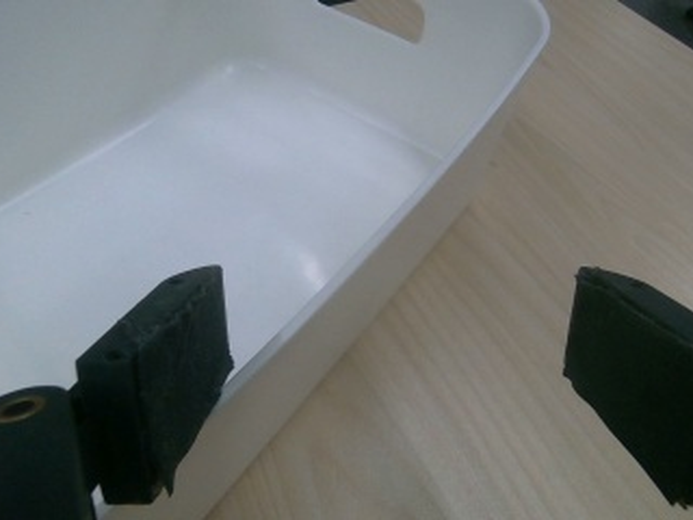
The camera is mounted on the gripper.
<question>Quick one: depth of the spot at pixel (x=187, y=89), in centimeters?</question>
<answer>27.1 cm</answer>
<question>How far does the camera sit from the spot at pixel (x=529, y=172), in centimeters?</question>
<answer>25.9 cm</answer>
<question>What is the depth value of the spot at pixel (x=35, y=146), in centimeters?</question>
<answer>22.9 cm</answer>
<question>Pick the farther one: the spot at pixel (x=273, y=196) or the spot at pixel (x=325, y=399).</question>
<answer>the spot at pixel (x=273, y=196)</answer>
<question>The spot at pixel (x=286, y=159) or the spot at pixel (x=471, y=373), which one's closer?</question>
<answer>the spot at pixel (x=471, y=373)</answer>
